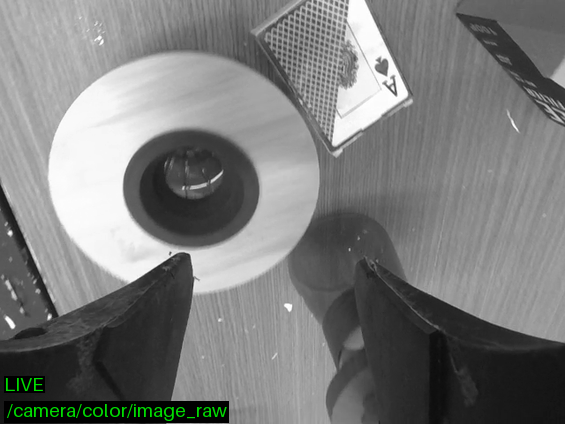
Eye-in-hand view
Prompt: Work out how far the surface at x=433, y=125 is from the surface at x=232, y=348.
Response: Roughly 0.266 m.

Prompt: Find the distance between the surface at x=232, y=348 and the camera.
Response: 0.365 m, roughly.

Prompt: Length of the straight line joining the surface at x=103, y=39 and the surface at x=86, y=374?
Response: Around 0.212 m.

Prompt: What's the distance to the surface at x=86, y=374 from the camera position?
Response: About 0.067 m from the camera.

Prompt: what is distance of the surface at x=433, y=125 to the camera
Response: Looks like 0.289 m.

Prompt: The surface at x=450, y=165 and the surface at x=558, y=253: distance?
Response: 0.181 m or so.

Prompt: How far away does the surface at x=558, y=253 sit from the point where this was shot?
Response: The camera is 0.385 m from the surface at x=558, y=253.

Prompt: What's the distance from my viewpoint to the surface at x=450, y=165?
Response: It's about 0.309 m away.

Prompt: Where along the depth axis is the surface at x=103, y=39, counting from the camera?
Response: Depth: 0.220 m.

